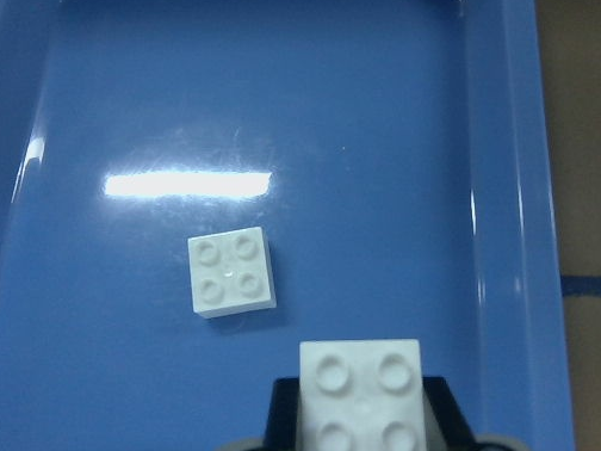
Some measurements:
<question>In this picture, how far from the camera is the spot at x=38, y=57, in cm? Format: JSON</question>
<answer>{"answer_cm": 29.0}</answer>
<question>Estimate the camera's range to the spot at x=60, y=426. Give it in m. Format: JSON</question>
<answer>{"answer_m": 0.238}</answer>
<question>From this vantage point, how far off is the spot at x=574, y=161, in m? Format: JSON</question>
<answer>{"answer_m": 0.255}</answer>
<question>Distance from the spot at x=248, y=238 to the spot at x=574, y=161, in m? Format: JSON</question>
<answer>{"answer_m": 0.155}</answer>
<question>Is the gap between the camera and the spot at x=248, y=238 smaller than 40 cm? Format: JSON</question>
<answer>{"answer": true}</answer>
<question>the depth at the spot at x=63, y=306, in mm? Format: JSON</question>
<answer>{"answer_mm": 253}</answer>
